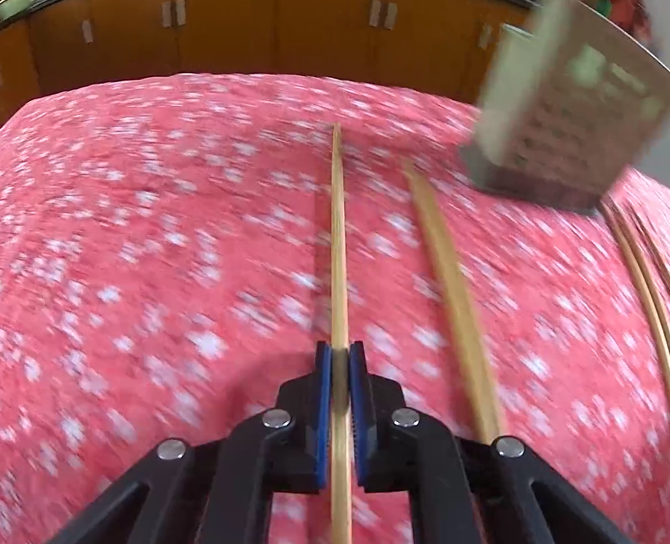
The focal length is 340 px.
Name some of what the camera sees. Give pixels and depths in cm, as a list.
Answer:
- brown cabinets [229, 37]: 99.5 cm

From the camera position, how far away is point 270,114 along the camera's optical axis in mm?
232

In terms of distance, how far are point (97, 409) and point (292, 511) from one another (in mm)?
85

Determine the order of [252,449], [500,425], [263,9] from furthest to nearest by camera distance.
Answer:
[263,9] → [500,425] → [252,449]

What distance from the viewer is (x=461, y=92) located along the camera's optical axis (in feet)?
4.000

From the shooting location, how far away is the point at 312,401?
87 millimetres

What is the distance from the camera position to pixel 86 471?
0.087 metres

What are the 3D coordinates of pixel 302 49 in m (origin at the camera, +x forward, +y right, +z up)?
(1.070, -0.123, 0.830)

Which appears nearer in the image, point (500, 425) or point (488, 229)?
point (500, 425)

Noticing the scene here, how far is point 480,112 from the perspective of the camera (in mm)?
201

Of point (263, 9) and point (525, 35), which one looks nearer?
point (525, 35)

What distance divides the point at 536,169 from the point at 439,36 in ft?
3.924

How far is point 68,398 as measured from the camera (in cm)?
10.1

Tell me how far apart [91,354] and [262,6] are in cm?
126.2

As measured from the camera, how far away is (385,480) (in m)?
0.067

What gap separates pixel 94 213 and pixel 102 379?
0.334 ft

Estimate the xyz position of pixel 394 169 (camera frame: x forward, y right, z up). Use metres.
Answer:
(0.208, 0.038, 0.066)

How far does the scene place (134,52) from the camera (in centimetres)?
96.0
